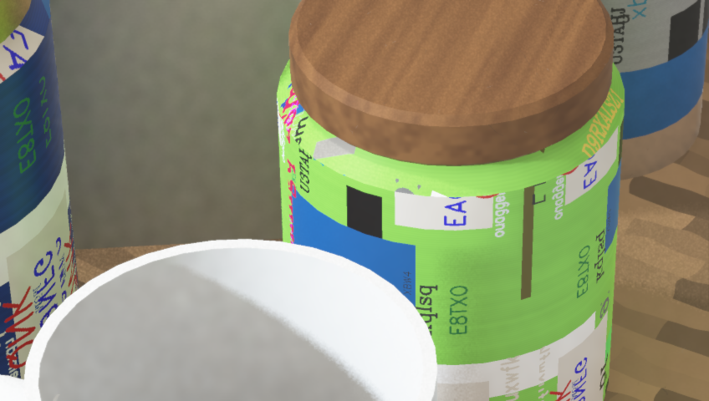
(1) What's the depth to the jar at pixel (466, 176) (cm)? Roughly is fine. Leave out the unit.
Solution: 62
(2) How far into the scene is pixel (134, 310), counting from the camera (cm)? Roughly is fine. Leave out the unit.
Solution: 60
(3) If I'm looking through this camera, how far away is pixel (440, 106) (cm)? Roughly is fine. Leave out the unit.
Solution: 62
(4) i need the depth for pixel (279, 317)
[cm] Roughly is fine. Leave out the unit.
Solution: 61
(5) i need the depth for pixel (641, 90)
[cm] Roughly is fine. Leave out the unit.
Solution: 77
(6) How much distance separates the camera from pixel (223, 69) (cm)? Roughly is fine. Leave out the unit.
Solution: 73
